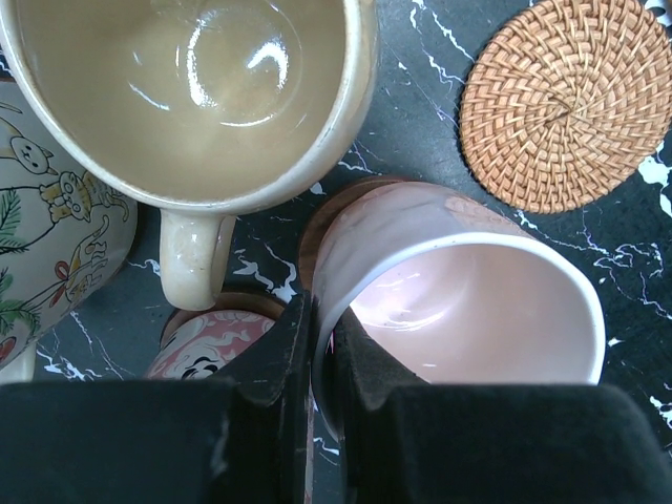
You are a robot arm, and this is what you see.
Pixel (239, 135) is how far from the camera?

about 7.2in

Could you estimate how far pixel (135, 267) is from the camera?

about 8.7in

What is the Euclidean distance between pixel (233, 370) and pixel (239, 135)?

about 5.0in

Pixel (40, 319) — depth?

about 5.2in

